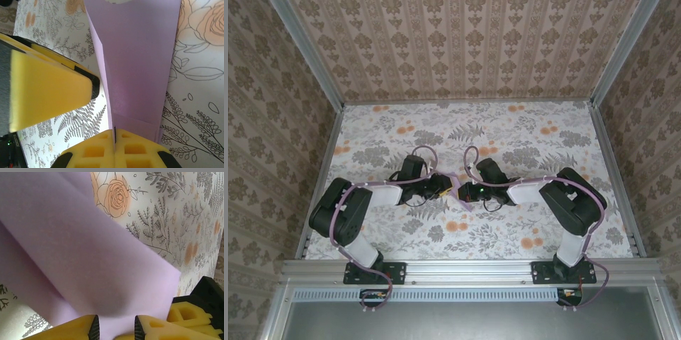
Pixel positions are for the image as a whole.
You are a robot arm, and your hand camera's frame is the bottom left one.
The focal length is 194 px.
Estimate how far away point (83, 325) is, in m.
0.078
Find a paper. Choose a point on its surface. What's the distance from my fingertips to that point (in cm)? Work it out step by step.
Where the fingertips would meet: at (117, 323), depth ≈ 9.4 cm
Paper: at (77, 243), depth ≈ 8.7 cm
Ahead = object depth − fingertip depth = 8.7 − 9.4 = -0.7 cm
Right of the fingertips ≈ -1.8 cm
Down from the fingertips ≈ -3.9 cm
Straight-line distance = √(ahead² + right² + down²) = √((-0.7)² + (-1.8)² + (-3.9)²) = 4.4 cm
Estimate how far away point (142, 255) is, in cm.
9.5
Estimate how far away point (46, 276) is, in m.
0.093
